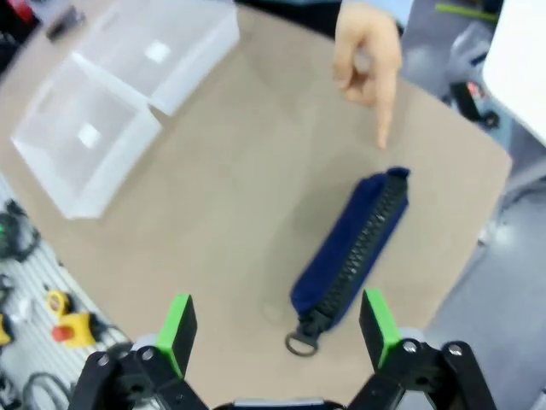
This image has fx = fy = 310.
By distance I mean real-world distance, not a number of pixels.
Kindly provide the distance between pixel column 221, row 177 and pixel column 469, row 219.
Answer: Roughly 371 mm.
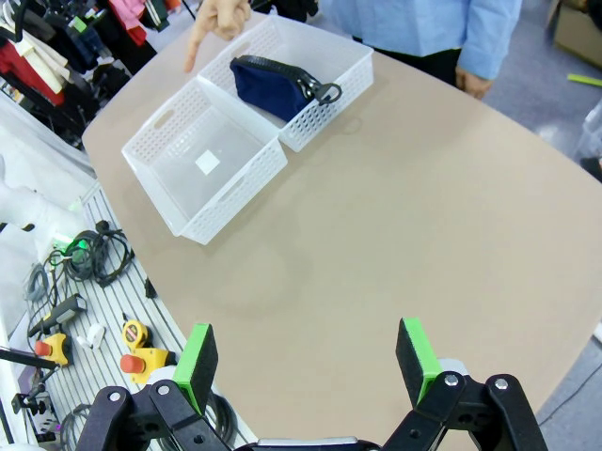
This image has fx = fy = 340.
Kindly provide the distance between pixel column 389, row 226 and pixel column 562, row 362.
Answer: Roughly 296 mm.
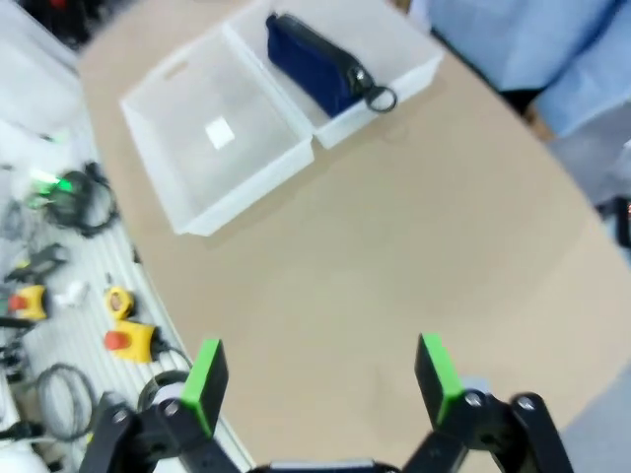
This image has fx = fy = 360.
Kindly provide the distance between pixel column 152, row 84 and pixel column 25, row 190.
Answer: Roughly 525 mm.
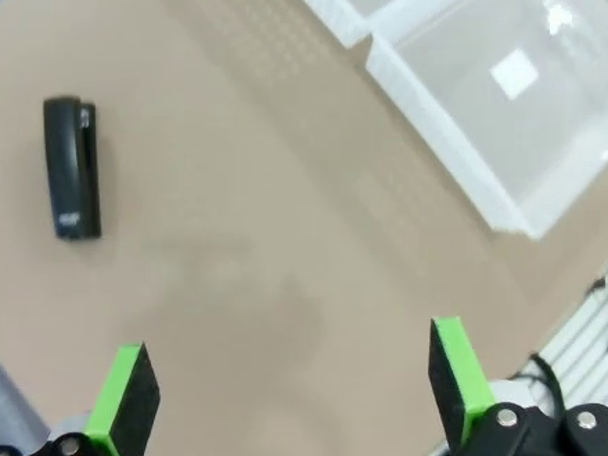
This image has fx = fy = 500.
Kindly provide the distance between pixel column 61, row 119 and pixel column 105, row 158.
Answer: Roughly 63 mm.
